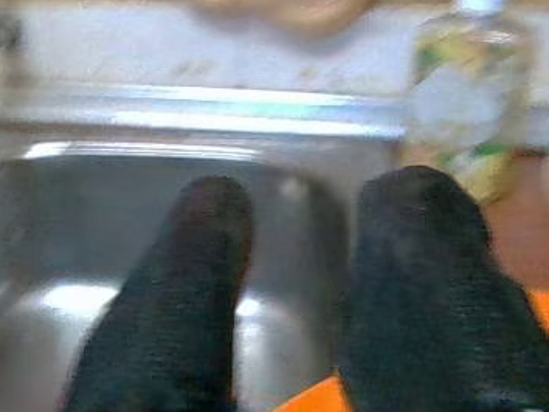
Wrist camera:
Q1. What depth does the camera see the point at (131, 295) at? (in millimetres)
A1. Approximately 70 mm

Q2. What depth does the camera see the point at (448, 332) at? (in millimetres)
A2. Approximately 66 mm

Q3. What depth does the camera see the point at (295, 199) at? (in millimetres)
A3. Approximately 490 mm

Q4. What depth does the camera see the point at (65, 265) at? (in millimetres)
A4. Approximately 559 mm

